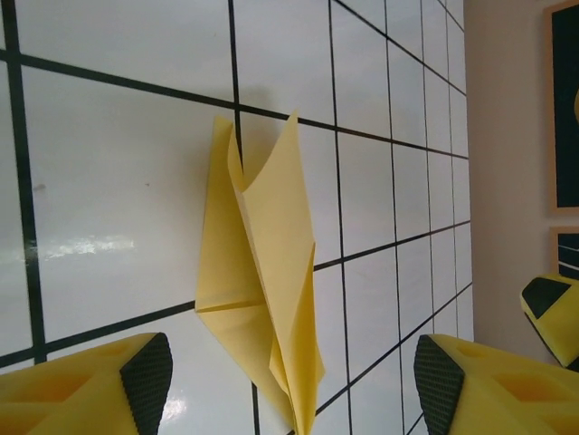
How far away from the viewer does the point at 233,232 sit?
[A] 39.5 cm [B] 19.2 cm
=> B
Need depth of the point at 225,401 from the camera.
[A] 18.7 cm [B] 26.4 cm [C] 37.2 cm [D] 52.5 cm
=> A
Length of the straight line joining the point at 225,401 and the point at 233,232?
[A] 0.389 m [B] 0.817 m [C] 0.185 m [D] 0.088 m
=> D
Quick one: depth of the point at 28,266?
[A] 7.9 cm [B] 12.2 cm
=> B
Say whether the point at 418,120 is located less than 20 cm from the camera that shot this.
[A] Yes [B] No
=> B
